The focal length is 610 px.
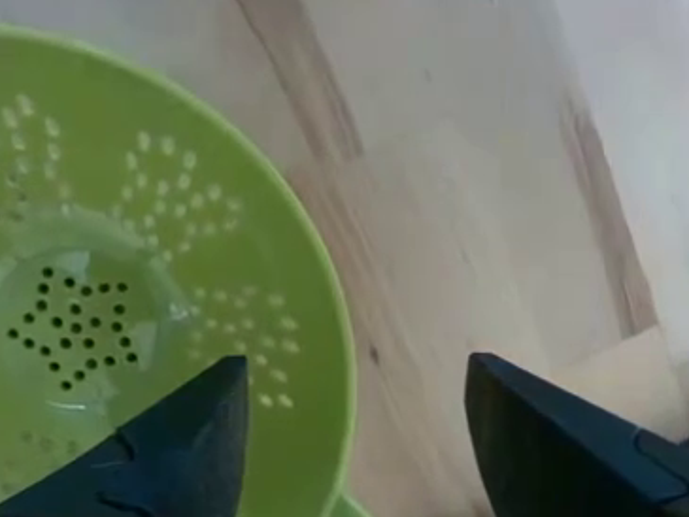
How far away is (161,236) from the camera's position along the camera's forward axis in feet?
0.58

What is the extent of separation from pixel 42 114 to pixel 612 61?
0.17 metres

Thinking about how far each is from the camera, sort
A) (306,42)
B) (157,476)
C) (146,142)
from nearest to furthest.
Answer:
(157,476), (146,142), (306,42)

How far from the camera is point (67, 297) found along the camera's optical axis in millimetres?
180

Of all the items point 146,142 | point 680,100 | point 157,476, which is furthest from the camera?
point 680,100

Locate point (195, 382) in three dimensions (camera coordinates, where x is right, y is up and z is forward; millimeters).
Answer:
(-23, -19, 91)

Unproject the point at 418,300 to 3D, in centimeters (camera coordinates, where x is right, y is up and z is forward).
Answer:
(2.4, -1.4, 20.6)

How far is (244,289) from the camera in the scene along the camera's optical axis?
0.17 m

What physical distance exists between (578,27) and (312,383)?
0.467 ft

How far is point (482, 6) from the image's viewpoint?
19.6 cm

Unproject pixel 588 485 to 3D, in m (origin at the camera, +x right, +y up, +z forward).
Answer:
(0.028, -0.026, 0.070)

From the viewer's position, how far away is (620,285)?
0.714 feet

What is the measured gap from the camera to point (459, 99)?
7.85 inches

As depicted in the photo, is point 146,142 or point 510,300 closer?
point 146,142

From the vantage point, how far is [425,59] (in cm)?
19.6

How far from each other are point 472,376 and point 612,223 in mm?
132

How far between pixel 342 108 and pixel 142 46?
6.3 cm

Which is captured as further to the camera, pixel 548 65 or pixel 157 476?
pixel 548 65

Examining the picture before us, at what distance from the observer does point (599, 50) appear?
0.20m

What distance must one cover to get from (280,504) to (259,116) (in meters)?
0.11

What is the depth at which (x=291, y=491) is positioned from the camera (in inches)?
5.94

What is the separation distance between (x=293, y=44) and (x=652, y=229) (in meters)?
0.14
